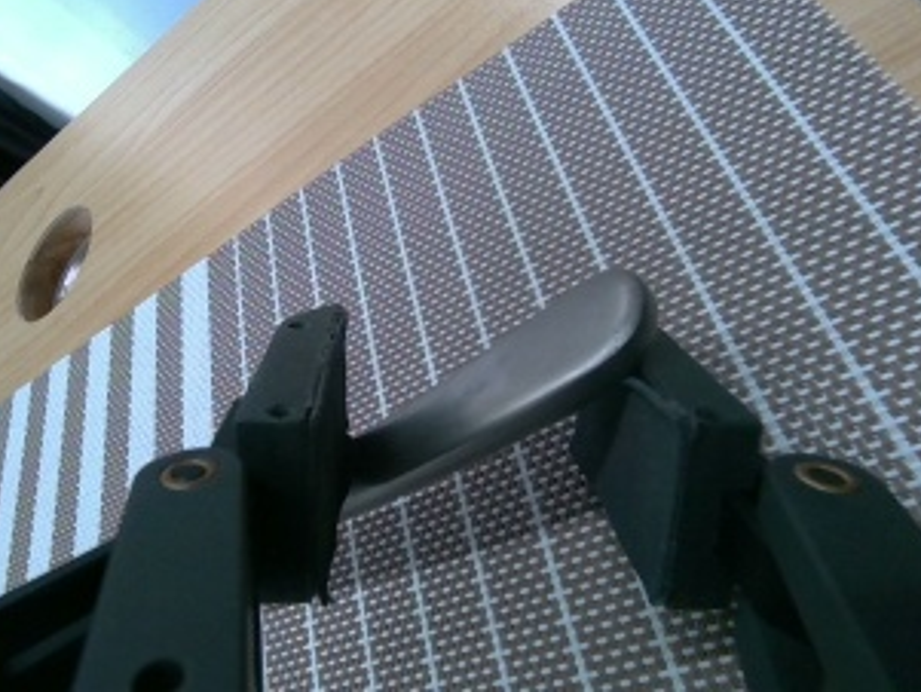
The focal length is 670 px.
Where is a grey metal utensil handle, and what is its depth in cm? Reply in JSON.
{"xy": [570, 350], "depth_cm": 8.1}
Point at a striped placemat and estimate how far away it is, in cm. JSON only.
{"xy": [683, 142], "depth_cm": 12.1}
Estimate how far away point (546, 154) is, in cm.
13.8
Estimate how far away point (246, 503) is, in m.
0.067
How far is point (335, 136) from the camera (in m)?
0.182
